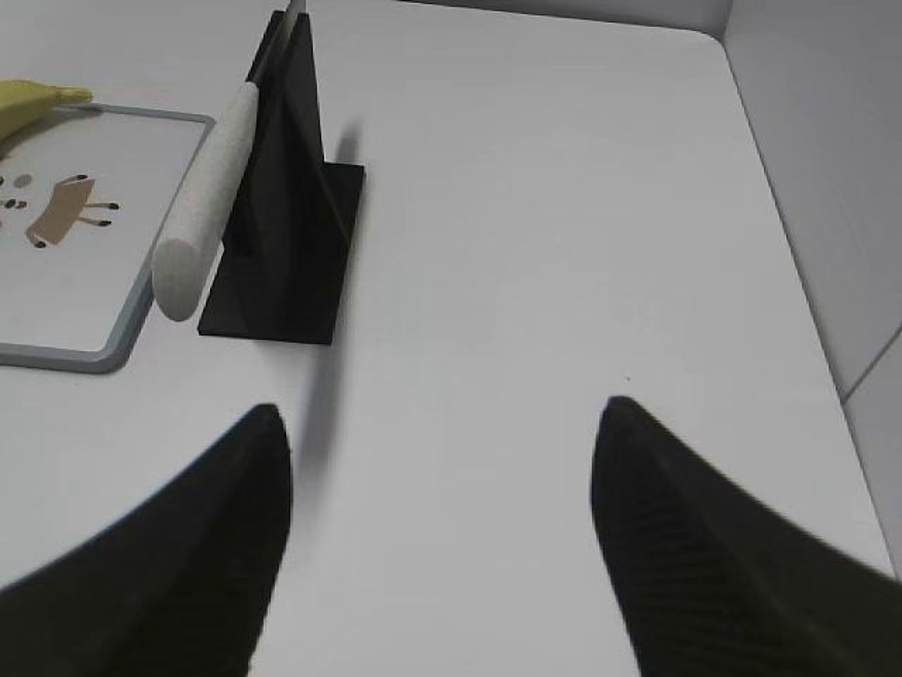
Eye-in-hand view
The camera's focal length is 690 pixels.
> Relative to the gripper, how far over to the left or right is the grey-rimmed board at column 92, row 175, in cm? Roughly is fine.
left: 23 centimeters
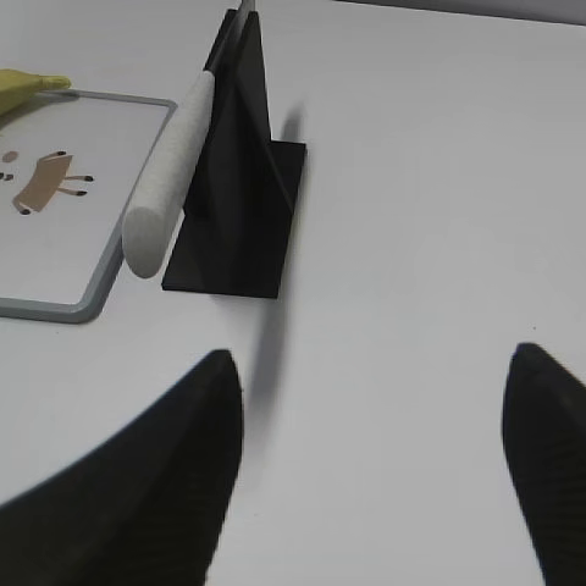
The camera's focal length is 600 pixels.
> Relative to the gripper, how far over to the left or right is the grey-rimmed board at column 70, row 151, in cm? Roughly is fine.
left: 23 centimeters
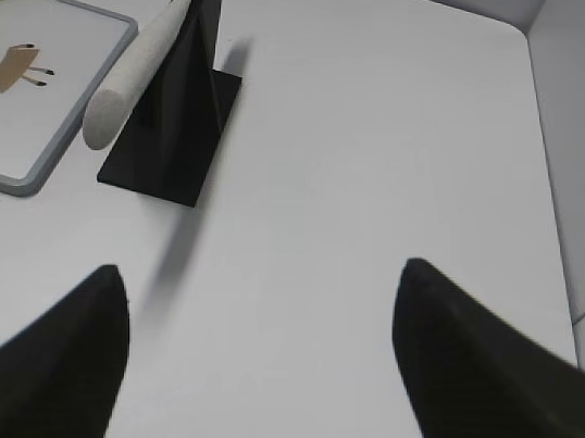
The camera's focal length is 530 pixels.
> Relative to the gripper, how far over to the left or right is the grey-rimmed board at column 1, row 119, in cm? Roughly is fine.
left: 20 centimeters
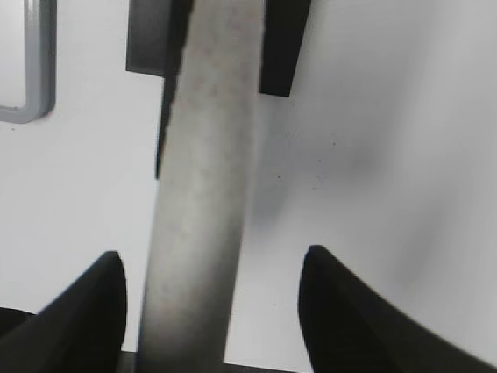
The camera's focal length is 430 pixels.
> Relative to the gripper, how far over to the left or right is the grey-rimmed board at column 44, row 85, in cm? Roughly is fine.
left: 8 centimeters
